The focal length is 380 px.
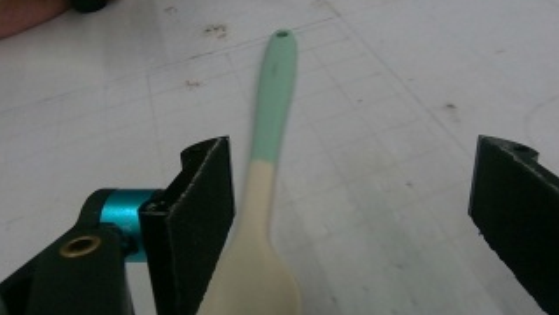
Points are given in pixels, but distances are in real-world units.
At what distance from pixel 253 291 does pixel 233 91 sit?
0.370ft

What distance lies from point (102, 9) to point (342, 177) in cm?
24.0

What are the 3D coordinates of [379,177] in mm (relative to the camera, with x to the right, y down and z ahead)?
(42, 8, 157)

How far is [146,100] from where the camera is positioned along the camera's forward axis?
0.701ft

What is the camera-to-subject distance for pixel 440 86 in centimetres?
18.9

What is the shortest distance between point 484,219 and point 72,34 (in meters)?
0.29

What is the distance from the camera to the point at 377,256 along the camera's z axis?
13.5 centimetres

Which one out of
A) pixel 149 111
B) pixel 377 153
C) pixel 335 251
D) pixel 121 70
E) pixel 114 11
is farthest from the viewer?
pixel 114 11

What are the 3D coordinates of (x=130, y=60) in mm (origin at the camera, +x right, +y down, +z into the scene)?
(-92, -61, 243)

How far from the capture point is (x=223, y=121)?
0.635 ft

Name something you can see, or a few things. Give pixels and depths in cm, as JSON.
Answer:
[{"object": "spatula", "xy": [261, 202], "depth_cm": 15.8}]

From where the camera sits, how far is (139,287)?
126mm

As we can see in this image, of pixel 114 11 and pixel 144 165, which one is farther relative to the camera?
pixel 114 11

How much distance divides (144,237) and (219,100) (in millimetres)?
142

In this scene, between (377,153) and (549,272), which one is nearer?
(549,272)

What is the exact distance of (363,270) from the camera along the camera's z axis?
133 mm

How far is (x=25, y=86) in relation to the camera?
9.37 inches

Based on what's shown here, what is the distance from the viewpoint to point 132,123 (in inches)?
7.97
